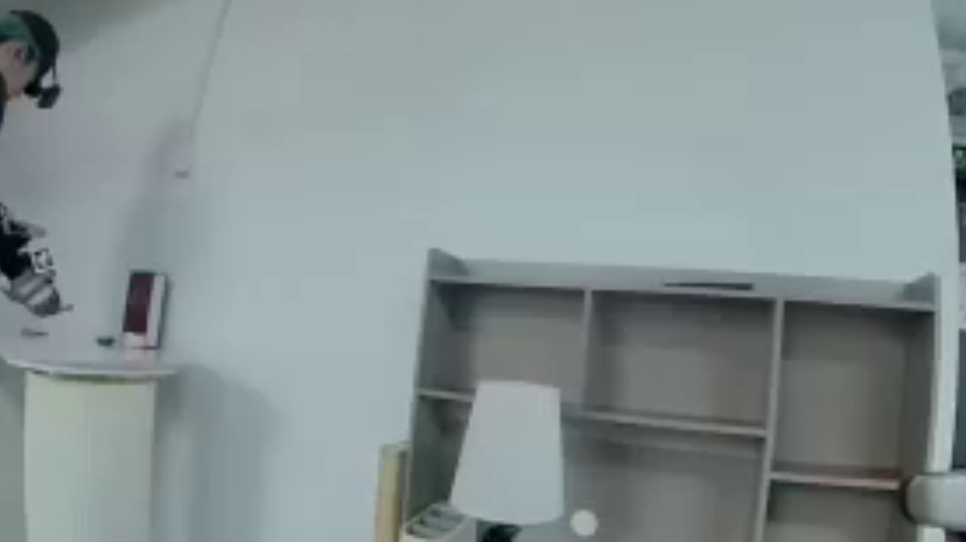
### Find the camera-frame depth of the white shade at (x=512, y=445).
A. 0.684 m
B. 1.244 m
A

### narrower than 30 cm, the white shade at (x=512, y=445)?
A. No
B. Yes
B

